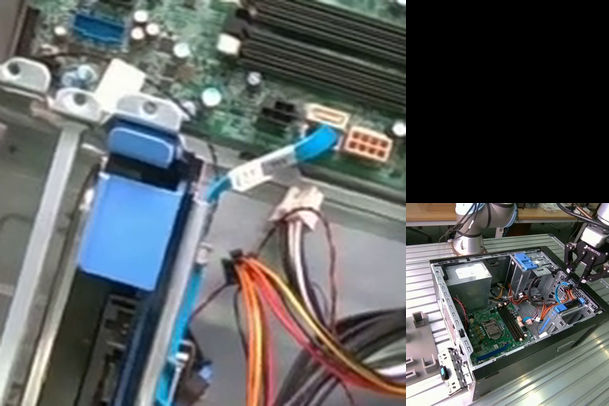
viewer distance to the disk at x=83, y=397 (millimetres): 205
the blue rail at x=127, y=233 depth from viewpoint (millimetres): 202
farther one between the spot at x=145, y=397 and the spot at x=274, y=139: spot at x=274, y=139
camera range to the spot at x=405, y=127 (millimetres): 338
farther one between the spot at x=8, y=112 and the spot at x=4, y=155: spot at x=4, y=155
